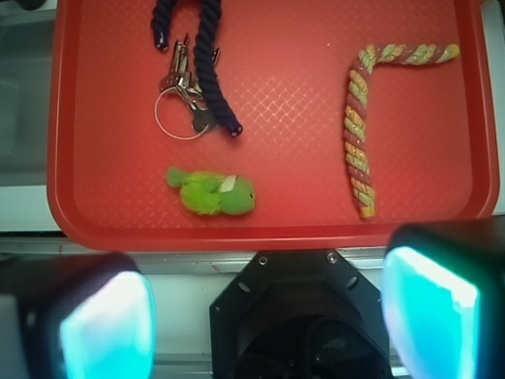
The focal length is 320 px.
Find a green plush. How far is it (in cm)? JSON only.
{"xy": [207, 193], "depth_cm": 24.8}
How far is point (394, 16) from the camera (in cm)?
30.0
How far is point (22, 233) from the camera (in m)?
0.279
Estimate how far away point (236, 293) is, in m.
0.258
